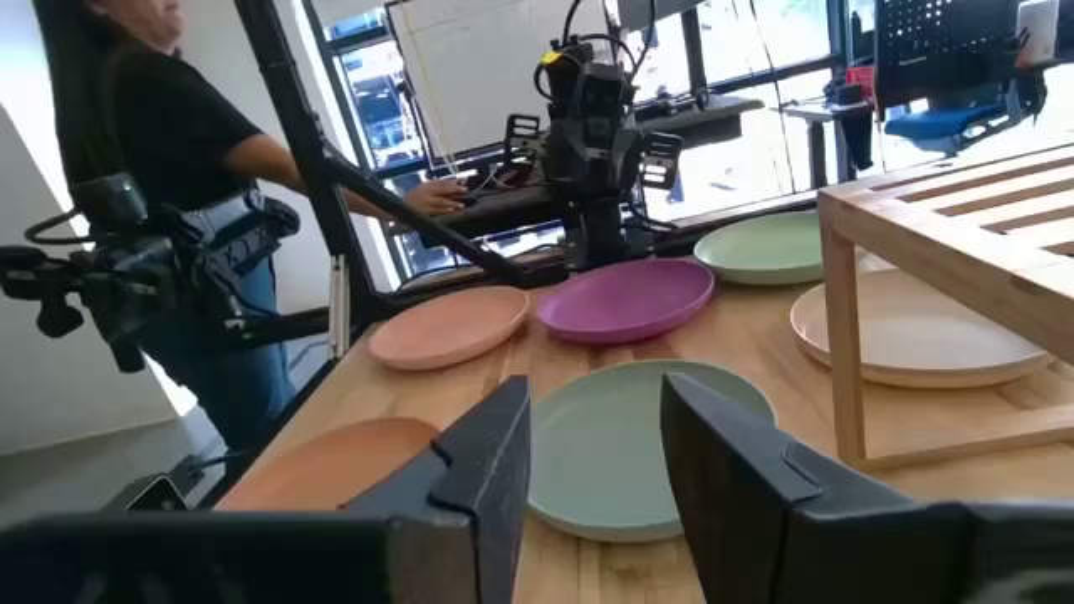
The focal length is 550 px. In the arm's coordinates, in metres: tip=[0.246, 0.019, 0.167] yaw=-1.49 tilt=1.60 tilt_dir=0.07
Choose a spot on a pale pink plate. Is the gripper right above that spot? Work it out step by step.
Pale pink plate: pixel (923, 328)
Going straight down, the gripper lands: below the picture
Offset right in the picture ≈ 0.264 m
Offset up in the picture ≈ 0.315 m
Picture right, in the arm's axes = (cos(yaw), sin(yaw)) = (cos(-1.49), sin(-1.49)) = (0.081, -0.997)
Picture up, in the arm's axes = (-sin(yaw), cos(yaw)) = (0.997, 0.081)
Move = offset right · picture right + offset up · picture up = 0.264 · (0.081, -0.997) + 0.315 · (0.997, 0.081) = (0.335, -0.238) m
New position = tip + move = (0.246, 0.019) + (0.335, -0.238) = (0.581, -0.219) m
Distance to move = √(0.335² + (-0.238)²) = 0.411 m
Lined up (within 0.02 m)? 0.411 ≥ 0.02, so no
